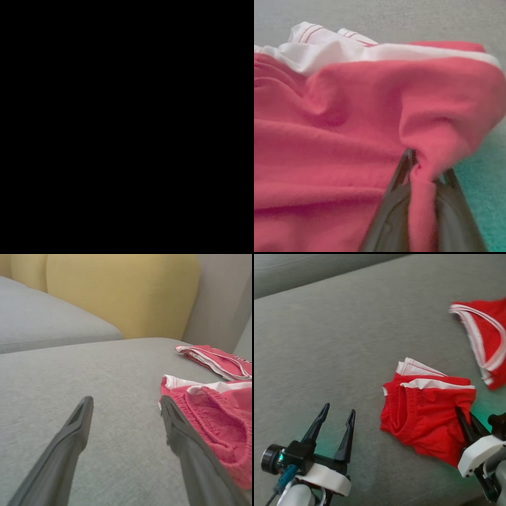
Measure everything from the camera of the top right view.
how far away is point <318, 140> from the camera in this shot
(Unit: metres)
Approximately 0.106 m.
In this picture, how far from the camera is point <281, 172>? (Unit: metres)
0.106 m.
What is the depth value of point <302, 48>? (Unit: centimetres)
It's roughly 13.8 cm from the lens.
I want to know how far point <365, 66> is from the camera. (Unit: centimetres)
9.8 cm, roughly.
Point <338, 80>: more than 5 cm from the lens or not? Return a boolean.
true
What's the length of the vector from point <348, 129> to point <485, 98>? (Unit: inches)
They're about 2.4 in apart.
